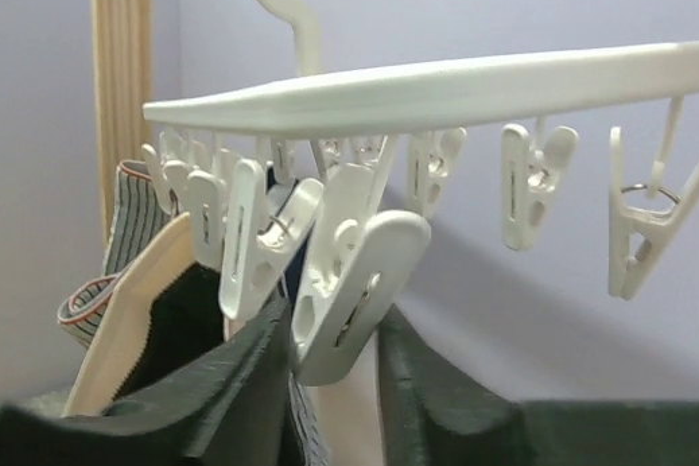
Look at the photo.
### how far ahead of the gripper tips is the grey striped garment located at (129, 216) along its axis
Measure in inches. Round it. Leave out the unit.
6

